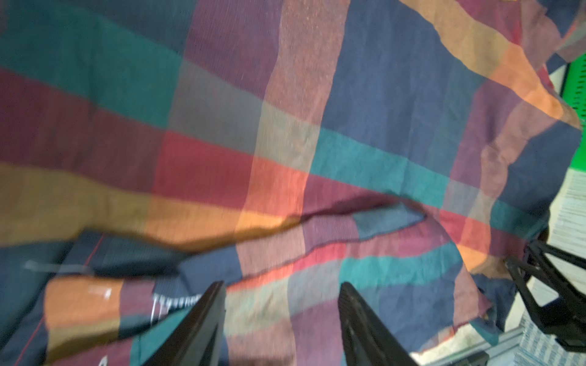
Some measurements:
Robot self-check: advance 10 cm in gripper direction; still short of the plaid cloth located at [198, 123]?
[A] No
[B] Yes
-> A
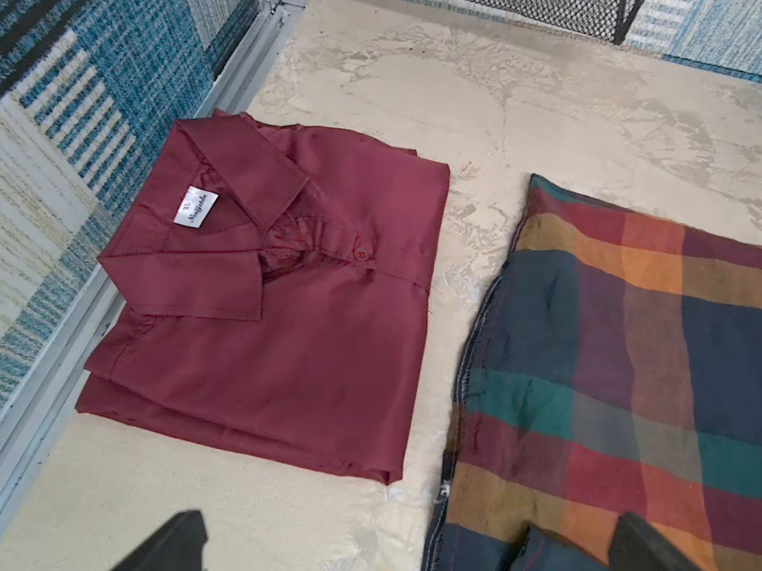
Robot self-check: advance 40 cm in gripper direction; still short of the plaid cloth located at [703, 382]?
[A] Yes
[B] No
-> B
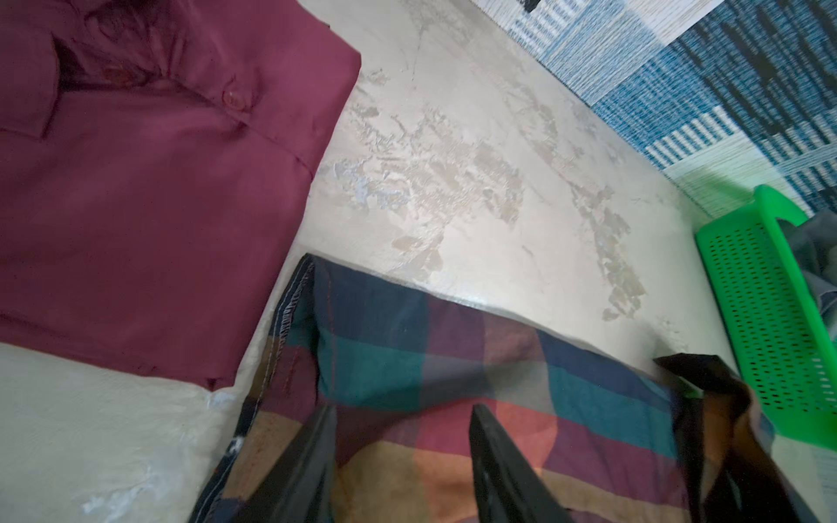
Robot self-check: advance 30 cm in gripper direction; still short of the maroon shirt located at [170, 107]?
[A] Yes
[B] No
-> B
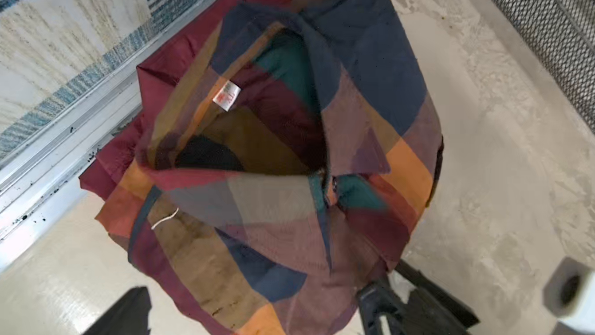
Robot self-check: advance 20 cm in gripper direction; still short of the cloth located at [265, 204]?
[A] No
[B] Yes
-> A
